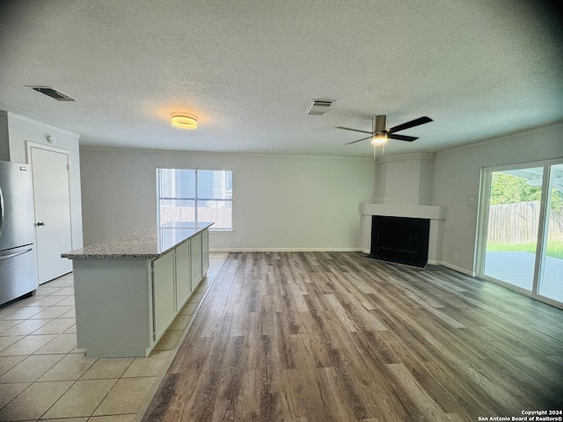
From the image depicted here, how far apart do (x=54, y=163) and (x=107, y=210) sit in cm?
203

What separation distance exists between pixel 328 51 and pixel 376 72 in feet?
1.77

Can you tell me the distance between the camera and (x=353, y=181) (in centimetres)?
597

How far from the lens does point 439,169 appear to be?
4992 mm

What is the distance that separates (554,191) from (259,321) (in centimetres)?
448

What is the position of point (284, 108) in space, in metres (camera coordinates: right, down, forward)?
(0.04, -1.25, 2.67)

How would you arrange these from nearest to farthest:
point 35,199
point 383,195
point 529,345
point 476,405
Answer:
1. point 476,405
2. point 529,345
3. point 35,199
4. point 383,195

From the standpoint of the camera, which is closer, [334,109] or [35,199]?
[334,109]

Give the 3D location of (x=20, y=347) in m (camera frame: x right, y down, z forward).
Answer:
(-2.45, 1.28, 2.05)

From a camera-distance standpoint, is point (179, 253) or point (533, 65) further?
point (179, 253)

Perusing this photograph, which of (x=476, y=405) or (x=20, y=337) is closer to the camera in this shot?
(x=476, y=405)

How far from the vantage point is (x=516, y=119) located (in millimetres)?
2891

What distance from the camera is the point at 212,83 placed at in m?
2.08

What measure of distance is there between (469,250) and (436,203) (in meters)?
1.21

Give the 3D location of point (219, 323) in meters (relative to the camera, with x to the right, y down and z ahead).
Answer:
(-0.71, 1.29, 2.49)

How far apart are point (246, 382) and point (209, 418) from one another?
1.13 ft

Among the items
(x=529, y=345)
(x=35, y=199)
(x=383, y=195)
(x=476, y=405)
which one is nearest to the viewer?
(x=476, y=405)

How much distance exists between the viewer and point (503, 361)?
196cm

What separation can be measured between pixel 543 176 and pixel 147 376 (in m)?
5.46

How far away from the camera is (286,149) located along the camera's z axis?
5.09 metres

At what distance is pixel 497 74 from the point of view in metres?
1.85

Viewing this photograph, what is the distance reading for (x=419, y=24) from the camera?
1.33 meters

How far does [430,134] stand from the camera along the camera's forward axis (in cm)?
363
